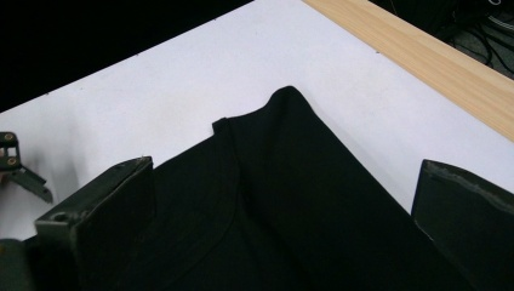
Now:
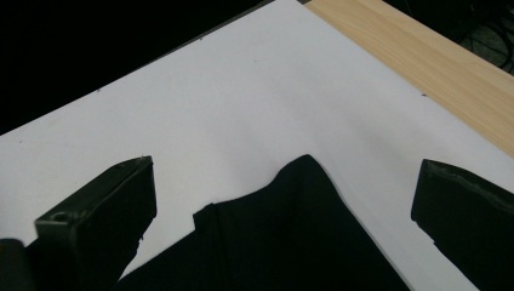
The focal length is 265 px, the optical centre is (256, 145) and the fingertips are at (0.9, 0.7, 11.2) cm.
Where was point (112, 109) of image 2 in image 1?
[148, 67]
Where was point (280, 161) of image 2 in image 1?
[270, 90]
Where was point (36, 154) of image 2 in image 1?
[94, 96]
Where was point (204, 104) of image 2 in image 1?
[218, 61]
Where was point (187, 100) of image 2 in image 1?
[205, 59]
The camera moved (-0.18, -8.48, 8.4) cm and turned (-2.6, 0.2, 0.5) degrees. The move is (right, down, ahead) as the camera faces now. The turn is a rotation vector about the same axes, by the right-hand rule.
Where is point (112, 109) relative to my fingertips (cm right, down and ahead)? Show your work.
Same point in image 1: (148, 67)
Lens distortion: small
Without the rotation = (148, 67) rotated by (2.6, -0.2, -0.5) degrees = (145, 55)
Shift in y = 55 − 109 = -54 px
Pixels from centre = 55 − 145 = -90 px
Depth = (focal length × move down − pixels from centre × move ahead) ÷ shift = (265 × (-8.48) − (-90) × 8.4) ÷ (-54) = (-2247.2 − (-756)) ÷ (-54) = -1491.2 ÷ (-54) = 27.6 cm
Right of the camera ≈ -15.2 cm
Down from the camera ≈ -3.8 cm
From the fingertips = (right, down, depth) − fingertips = (-15.2, -3.8, 27.6) − (0.9, 0.7, 11.2) = (-16.1, -4.5, 16.4) cm
Between the fingers? no
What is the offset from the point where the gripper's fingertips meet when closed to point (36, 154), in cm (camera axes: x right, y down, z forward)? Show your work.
Same point in image 1: (94, 96)
Lens distortion: small
Without the rotation = (94, 96) rotated by (2.6, -0.2, -0.5) degrees = (91, 85)
Shift in y = 85 − 154 = -69 px
Pixels from centre = 85 − 145 = -60 px
Depth = (focal length × move down − pixels from centre × move ahead) ÷ shift = (265 × (-8.48) − (-60) × 8.4) ÷ (-69) = (-2247.2 − (-504)) ÷ (-69) = -1743.2 ÷ (-69) = 25.3 cm
Right of the camera ≈ -21.2 cm
Down from the camera ≈ 0.9 cm
From the fingertips = (right, down, depth) − fingertips = (-21.2, 0.9, 25.3) − (0.9, 0.7, 11.2) = (-22.1, 0.2, 14.1) cm
Between the fingers? no
